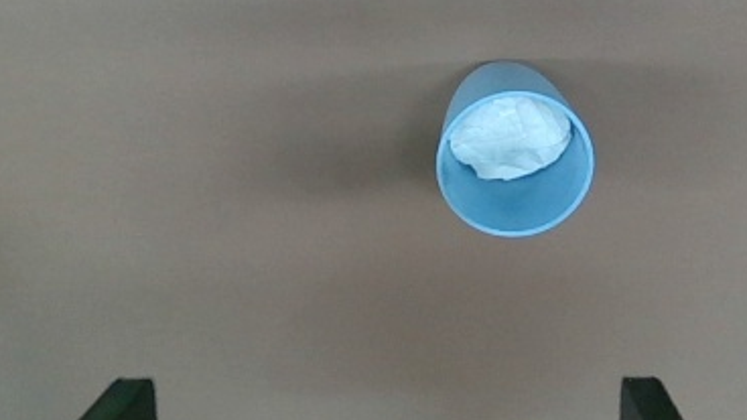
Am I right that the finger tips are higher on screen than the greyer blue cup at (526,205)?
No.
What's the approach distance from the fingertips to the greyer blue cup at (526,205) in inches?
Estimated 10.4 inches.
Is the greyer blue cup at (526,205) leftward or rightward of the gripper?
Easy: right.
